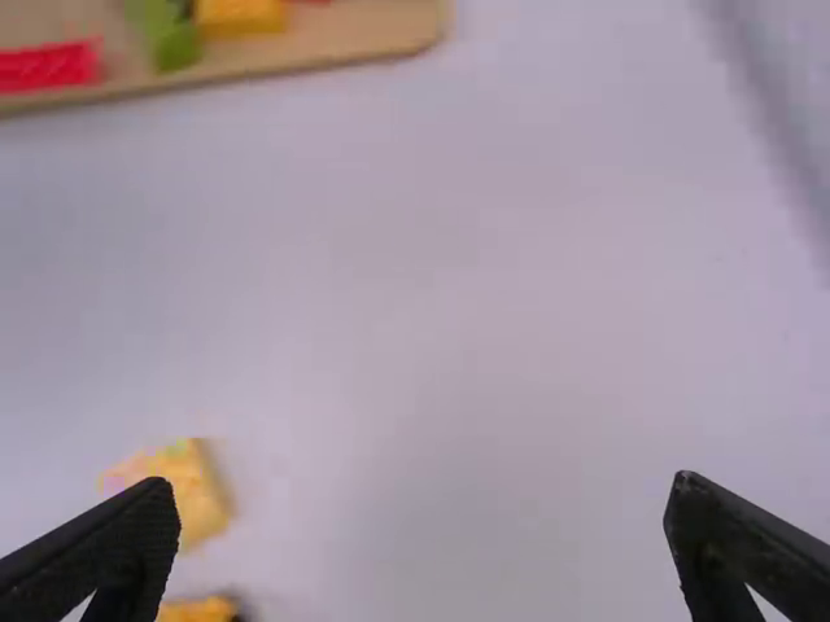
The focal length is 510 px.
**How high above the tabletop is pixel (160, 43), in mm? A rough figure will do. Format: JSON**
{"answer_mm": 22}

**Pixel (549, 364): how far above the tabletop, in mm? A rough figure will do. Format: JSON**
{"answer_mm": 0}

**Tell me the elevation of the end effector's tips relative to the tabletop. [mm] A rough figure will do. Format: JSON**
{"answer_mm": 180}

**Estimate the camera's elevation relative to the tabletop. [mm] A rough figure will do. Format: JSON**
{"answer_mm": 281}

